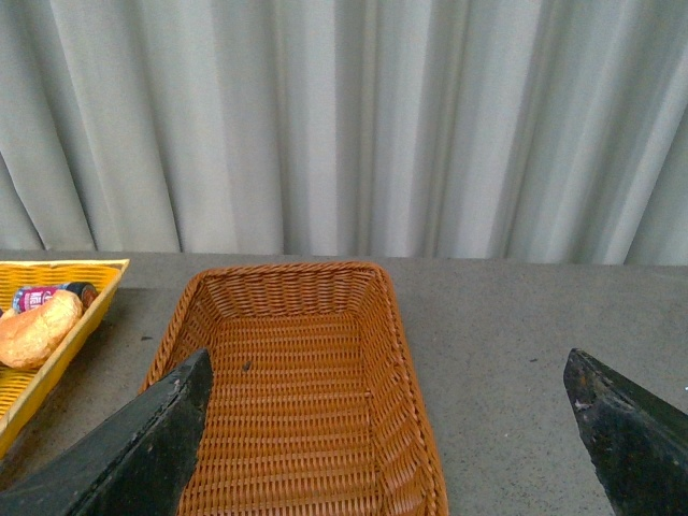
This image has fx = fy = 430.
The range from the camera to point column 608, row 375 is 8.6 cm.
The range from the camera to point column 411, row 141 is 61.8 cm.
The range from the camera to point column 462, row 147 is 64.3 cm.
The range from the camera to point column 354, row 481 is 35.1 cm.
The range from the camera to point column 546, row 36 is 55.0 cm.
